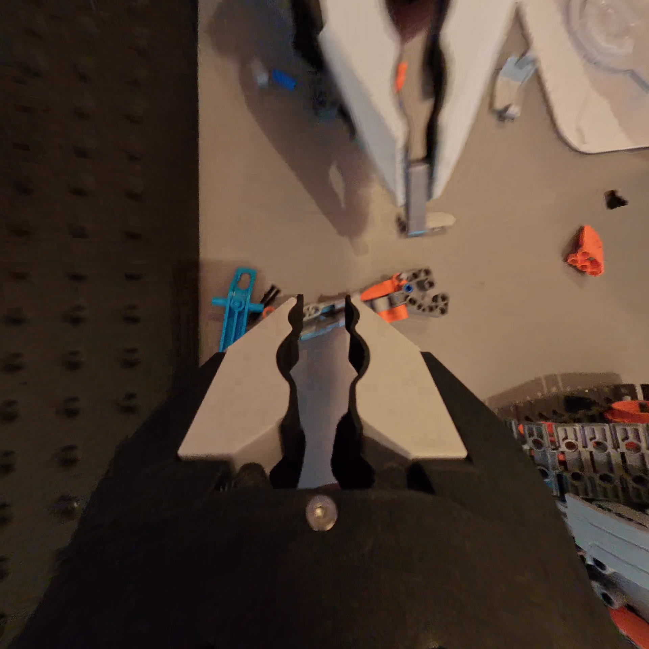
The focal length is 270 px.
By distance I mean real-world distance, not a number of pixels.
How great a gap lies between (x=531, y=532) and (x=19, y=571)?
190mm

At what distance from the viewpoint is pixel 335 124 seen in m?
0.191

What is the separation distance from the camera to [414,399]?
0.252 ft

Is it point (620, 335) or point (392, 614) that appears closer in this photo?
point (392, 614)

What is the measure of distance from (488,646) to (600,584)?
180mm

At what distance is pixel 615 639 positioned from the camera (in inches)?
1.57

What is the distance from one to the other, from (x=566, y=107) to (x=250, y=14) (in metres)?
0.259

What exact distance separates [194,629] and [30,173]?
7.68 inches

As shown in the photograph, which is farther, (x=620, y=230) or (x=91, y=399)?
(x=620, y=230)

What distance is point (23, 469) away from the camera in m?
0.119

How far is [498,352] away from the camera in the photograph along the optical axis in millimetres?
195

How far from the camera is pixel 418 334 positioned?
0.607ft

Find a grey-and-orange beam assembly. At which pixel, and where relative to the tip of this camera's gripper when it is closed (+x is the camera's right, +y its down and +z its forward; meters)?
(404,298), offset (0.049, -0.001, 0.018)

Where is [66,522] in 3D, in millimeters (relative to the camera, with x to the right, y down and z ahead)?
(-113, 87, 120)

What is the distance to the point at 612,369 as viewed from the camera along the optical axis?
21.2 centimetres

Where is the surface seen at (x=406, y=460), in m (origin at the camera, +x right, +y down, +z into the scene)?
(0.019, 0.032, 0.063)

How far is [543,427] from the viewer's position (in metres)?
0.148
